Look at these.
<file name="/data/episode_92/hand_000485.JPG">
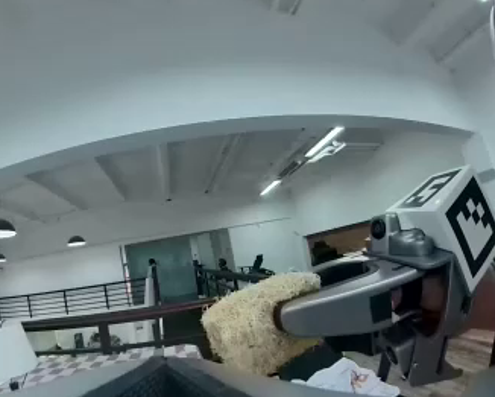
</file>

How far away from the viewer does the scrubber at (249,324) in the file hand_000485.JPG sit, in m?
0.14 m or so.
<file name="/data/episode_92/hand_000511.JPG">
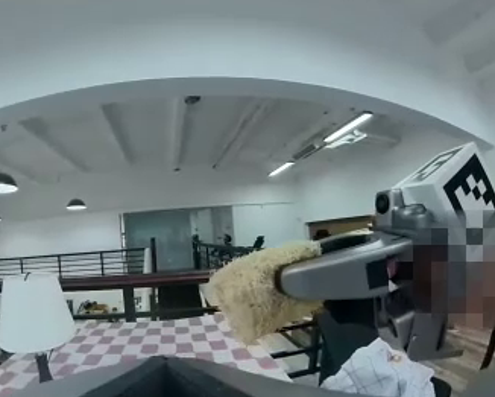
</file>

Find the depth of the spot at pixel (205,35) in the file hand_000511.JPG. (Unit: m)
About 1.44 m from the camera.
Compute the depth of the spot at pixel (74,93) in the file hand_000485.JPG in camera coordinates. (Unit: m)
Around 1.35 m.
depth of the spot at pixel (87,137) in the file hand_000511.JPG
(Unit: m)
Somewhere near 4.12 m.
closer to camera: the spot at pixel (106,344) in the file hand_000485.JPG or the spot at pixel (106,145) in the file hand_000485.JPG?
Going with the spot at pixel (106,344) in the file hand_000485.JPG.
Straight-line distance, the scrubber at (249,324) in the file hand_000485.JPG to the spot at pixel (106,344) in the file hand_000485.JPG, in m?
About 1.45 m, straight-line.
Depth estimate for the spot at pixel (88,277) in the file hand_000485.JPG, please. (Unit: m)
Its depth is about 5.18 m.
